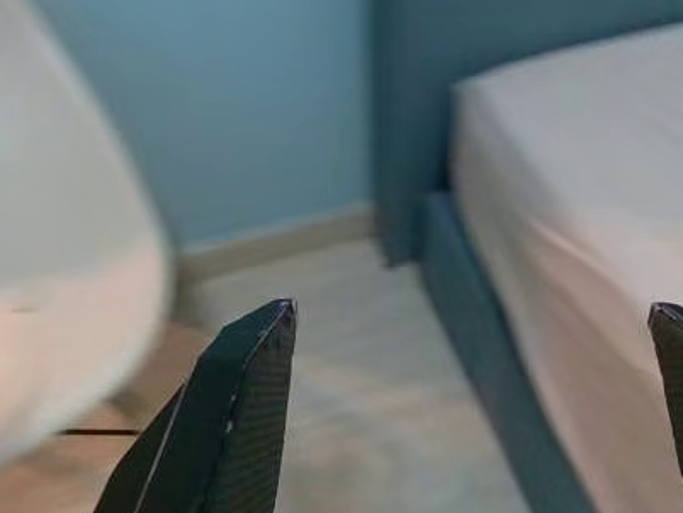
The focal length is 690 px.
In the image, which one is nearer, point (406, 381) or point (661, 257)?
point (661, 257)

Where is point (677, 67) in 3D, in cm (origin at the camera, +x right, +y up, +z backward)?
(37.9, 21.4, -74.1)

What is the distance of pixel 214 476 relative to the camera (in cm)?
7.5

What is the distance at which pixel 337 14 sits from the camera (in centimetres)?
83.0

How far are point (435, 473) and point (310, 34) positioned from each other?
55.9 centimetres

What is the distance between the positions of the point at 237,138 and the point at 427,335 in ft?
1.259

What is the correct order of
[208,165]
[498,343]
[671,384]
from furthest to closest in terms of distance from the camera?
[208,165] → [498,343] → [671,384]

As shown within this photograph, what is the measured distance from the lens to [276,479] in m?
0.096

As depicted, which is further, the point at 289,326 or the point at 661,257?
the point at 661,257

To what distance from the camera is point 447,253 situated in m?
0.883

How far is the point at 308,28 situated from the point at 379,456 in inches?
21.24

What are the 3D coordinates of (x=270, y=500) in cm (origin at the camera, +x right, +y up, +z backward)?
(-0.9, -3.2, -9.4)

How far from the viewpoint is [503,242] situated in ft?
2.387

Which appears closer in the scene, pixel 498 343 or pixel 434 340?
pixel 498 343

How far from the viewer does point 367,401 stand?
36.90 inches

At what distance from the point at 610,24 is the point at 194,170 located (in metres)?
0.561

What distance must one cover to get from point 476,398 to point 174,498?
0.882m

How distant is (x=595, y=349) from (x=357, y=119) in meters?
0.525

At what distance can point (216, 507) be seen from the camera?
75 millimetres

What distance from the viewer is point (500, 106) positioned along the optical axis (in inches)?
29.45

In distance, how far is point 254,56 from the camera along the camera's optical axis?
0.839 meters

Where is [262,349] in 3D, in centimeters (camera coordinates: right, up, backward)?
(-1.0, -1.2, -9.4)

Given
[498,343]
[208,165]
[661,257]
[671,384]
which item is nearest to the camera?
[671,384]
